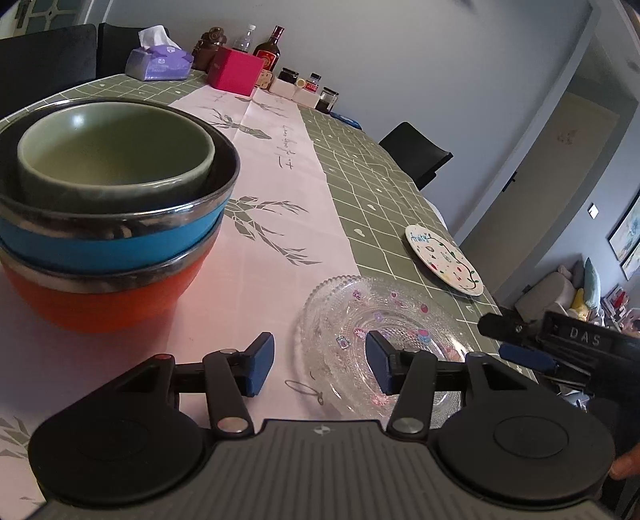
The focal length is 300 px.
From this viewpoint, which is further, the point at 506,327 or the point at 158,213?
the point at 506,327

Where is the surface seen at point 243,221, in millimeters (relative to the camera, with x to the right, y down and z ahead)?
(-71, -42, 267)

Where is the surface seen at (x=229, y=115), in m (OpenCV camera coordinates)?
(-0.175, -0.290, 0.503)

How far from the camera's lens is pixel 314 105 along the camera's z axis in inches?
39.68

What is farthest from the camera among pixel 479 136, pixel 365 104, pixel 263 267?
pixel 479 136

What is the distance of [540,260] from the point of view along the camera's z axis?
6.601ft

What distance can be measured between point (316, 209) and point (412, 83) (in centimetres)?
107.6

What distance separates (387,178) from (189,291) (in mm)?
571

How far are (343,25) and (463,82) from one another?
23.50 inches

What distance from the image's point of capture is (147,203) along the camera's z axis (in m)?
0.086

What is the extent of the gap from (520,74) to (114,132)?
5.490 feet

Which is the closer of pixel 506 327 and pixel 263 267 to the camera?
pixel 506 327

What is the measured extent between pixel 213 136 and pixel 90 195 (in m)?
0.088

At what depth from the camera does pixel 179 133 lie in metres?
0.139

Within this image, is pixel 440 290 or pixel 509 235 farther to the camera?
pixel 509 235

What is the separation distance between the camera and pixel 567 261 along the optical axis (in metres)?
2.045

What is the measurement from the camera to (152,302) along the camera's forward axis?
108 mm

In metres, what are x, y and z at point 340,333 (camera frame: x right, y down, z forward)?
(0.014, 0.046, 0.204)

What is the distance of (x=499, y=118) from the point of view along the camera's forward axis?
117.2 cm

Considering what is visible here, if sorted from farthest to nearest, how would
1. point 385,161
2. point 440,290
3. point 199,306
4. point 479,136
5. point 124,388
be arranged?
point 479,136 > point 385,161 > point 440,290 > point 199,306 > point 124,388

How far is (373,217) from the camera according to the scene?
427 millimetres

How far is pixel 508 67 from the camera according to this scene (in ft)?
3.234

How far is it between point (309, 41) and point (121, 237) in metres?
1.199
